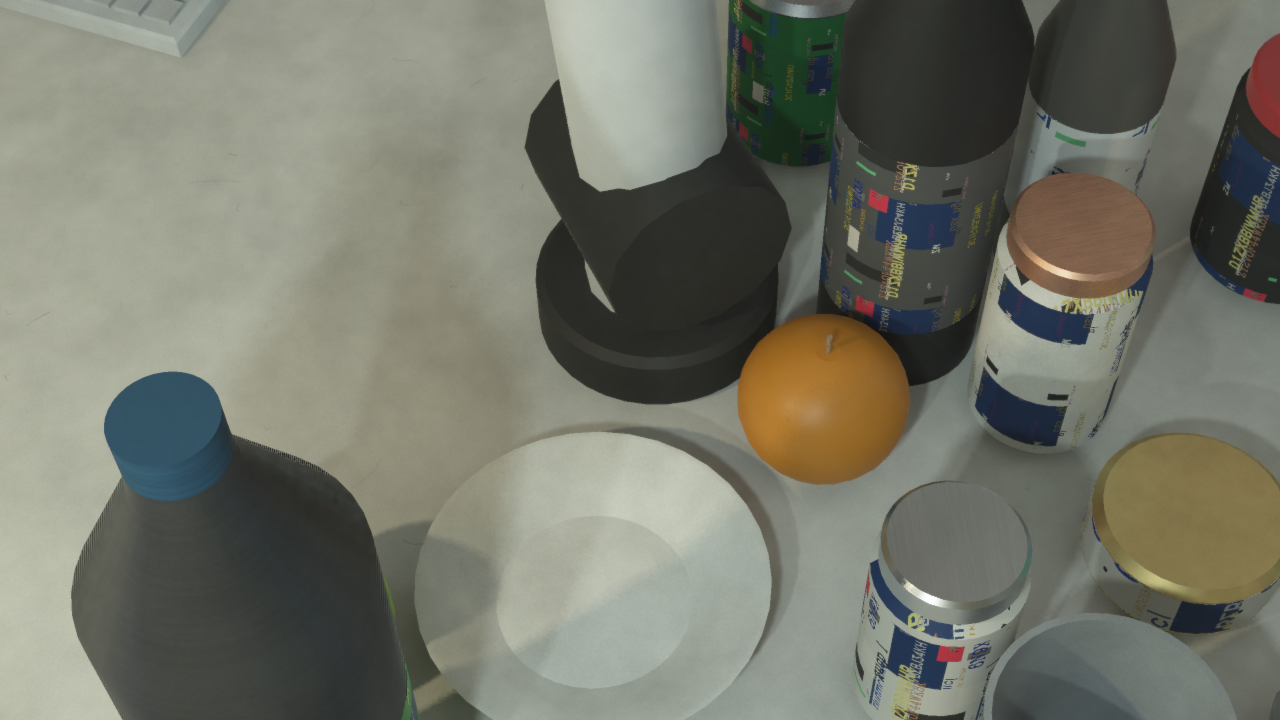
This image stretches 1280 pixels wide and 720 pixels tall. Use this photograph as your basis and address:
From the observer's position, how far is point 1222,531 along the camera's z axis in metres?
0.762

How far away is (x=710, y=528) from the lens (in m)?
0.793

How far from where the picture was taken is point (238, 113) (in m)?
0.968

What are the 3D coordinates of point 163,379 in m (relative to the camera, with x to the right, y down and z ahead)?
(-0.124, 0.005, 0.475)

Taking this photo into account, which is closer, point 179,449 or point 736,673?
point 179,449

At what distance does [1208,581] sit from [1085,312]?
0.122m

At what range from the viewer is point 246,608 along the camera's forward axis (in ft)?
1.619

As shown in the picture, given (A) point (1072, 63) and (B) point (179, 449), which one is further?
(A) point (1072, 63)

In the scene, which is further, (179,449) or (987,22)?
(987,22)

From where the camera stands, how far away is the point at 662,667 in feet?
2.500

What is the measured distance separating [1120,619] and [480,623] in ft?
0.866

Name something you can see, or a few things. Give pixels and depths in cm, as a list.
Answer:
- can (1184, 533): 76.2 cm
- jar (940, 602): 65.5 cm

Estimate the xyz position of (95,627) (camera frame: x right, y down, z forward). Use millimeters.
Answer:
(-152, 75, 508)

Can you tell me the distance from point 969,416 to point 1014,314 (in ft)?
0.304

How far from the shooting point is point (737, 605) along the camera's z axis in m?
0.768

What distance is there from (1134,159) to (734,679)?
0.962 ft

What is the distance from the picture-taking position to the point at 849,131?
0.747m

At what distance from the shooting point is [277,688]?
0.506 meters
